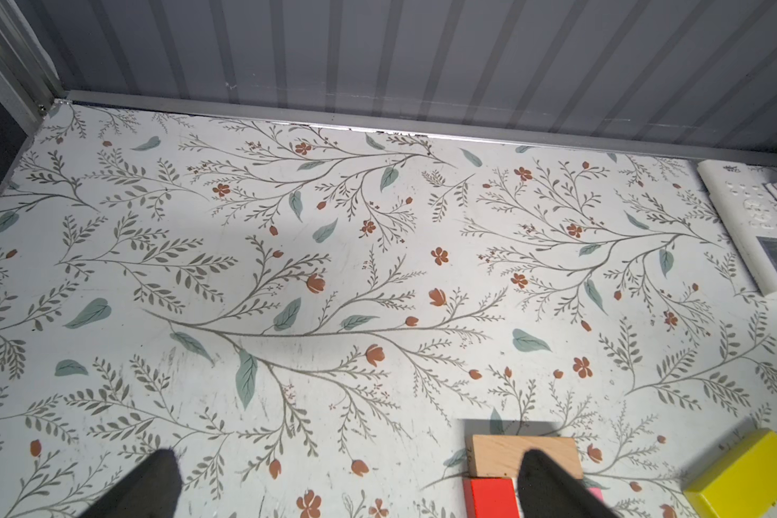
how far till the fingertips are even with the tan block at (493, 453)
(in centimeters) Answer in JSON. -> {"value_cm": 10.0}
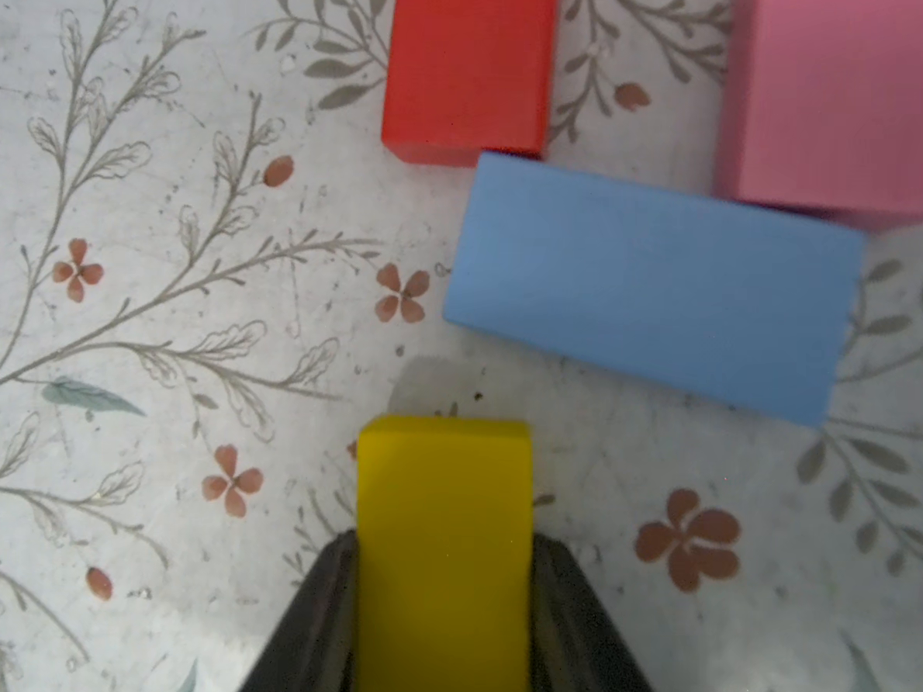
how far till the fingertips are even with the light blue block at (693, 292)
(in centimeters) Answer in JSON. -> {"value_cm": 0.9}
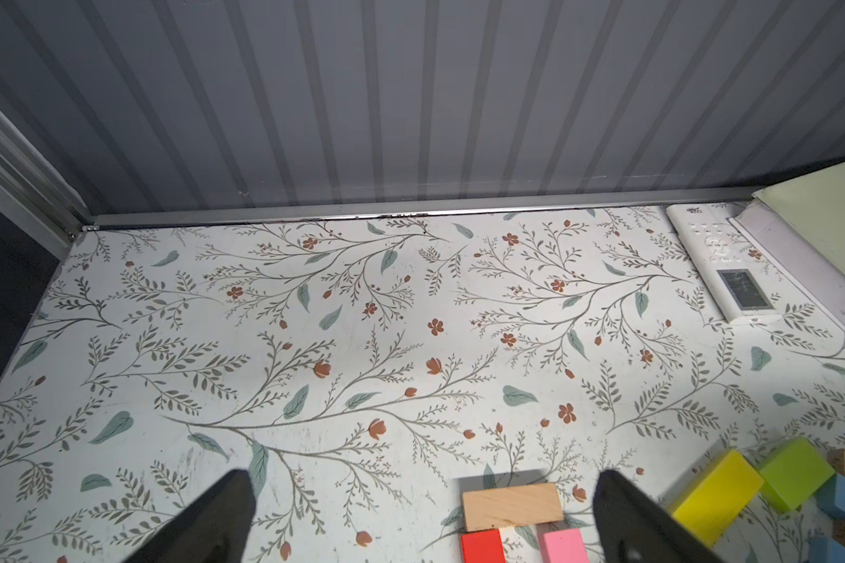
how far till the fingertips are even with the yellow block at (725, 487)
(in centimeters) Answer in JSON. -> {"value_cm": 12.5}
